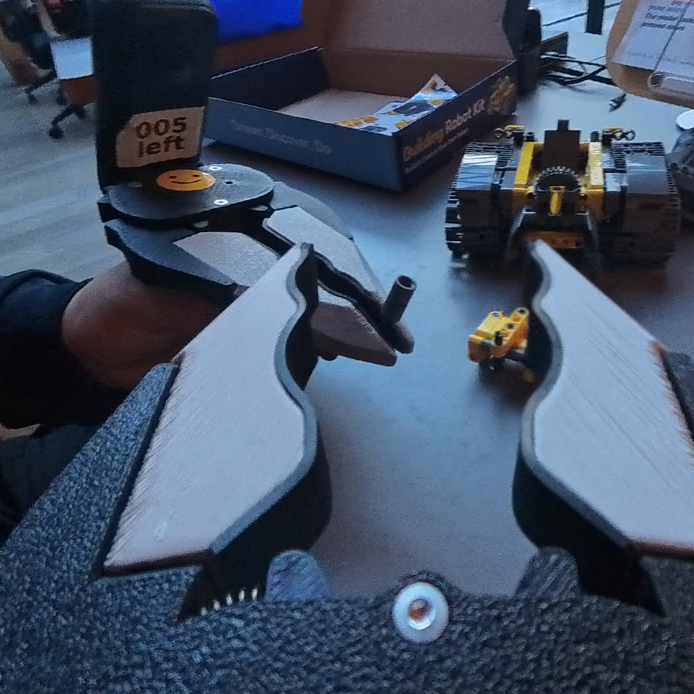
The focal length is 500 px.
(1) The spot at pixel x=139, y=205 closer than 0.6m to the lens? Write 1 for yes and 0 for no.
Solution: 1
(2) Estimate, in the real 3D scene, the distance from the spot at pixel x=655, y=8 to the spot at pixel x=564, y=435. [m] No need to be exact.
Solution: 0.48m
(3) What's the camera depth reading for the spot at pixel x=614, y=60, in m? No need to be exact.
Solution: 0.39m
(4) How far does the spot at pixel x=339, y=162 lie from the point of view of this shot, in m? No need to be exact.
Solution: 0.47m
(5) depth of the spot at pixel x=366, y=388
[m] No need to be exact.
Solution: 0.29m
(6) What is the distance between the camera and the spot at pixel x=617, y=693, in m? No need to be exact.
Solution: 0.05m
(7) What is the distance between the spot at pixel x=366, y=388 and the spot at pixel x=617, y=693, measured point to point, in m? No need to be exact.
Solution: 0.25m
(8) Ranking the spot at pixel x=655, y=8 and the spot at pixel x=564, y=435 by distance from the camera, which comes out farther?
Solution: The spot at pixel x=655, y=8
